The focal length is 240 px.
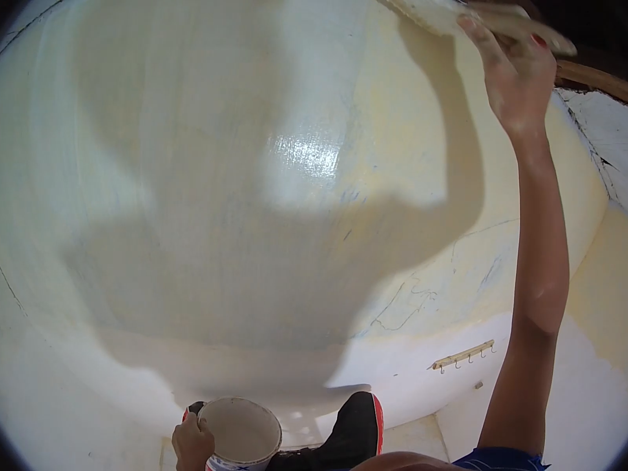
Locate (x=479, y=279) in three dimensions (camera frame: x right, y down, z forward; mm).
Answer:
(416, 113, 496)

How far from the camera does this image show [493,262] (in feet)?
1.556

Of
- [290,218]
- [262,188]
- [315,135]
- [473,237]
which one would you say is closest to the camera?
[315,135]

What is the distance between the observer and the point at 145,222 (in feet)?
0.933

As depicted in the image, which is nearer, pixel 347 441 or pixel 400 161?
pixel 400 161

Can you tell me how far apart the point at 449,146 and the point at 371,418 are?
740 millimetres

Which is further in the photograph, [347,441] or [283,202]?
[347,441]

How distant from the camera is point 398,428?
1.730 metres

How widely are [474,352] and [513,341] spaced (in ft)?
2.759

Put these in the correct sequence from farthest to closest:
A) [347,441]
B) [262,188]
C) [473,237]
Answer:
[347,441] → [473,237] → [262,188]

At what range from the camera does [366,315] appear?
18.76 inches

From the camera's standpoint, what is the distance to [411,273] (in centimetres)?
42.6

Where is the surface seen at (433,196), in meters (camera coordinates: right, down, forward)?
(0.186, -0.061, 0.341)

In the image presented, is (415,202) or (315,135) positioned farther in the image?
(415,202)

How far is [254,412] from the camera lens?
44.0 centimetres

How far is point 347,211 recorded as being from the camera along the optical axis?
1.092ft

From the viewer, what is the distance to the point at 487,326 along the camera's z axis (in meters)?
0.702

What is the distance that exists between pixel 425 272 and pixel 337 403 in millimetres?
734

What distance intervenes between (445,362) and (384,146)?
0.892 metres

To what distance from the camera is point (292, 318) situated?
447mm

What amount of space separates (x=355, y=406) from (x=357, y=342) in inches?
12.74

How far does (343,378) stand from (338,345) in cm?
25.5

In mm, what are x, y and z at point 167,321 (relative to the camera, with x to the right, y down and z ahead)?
(-294, 173, 397)
